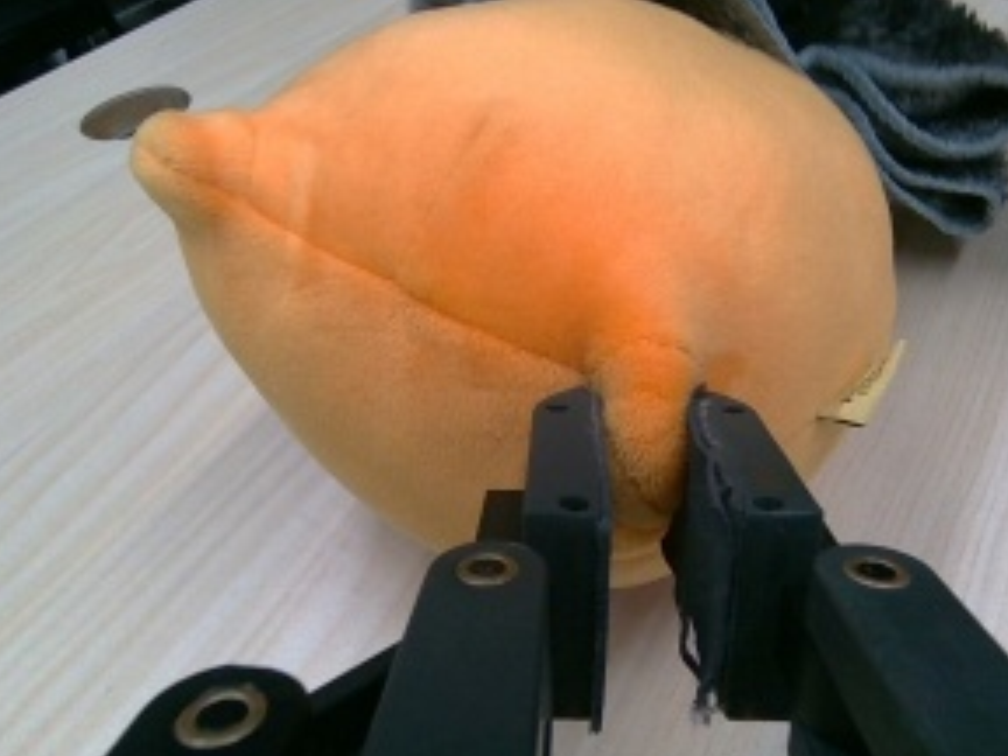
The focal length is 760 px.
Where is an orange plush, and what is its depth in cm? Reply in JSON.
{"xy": [638, 432], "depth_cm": 9.6}
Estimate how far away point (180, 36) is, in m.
0.407
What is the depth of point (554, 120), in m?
0.120
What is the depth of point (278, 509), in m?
0.194
